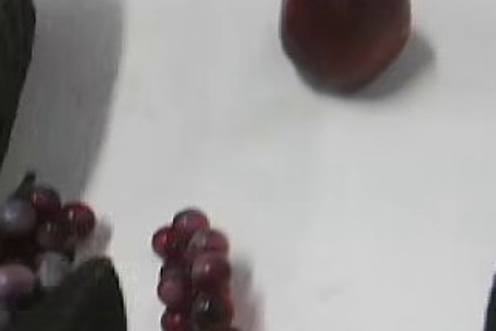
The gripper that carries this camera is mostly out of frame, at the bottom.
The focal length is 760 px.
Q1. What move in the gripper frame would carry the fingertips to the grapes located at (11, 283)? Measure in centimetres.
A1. It's 12 centimeters to the left, 10 centimeters down and 17 centimeters forward.

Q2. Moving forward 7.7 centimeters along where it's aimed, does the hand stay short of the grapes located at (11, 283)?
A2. Yes

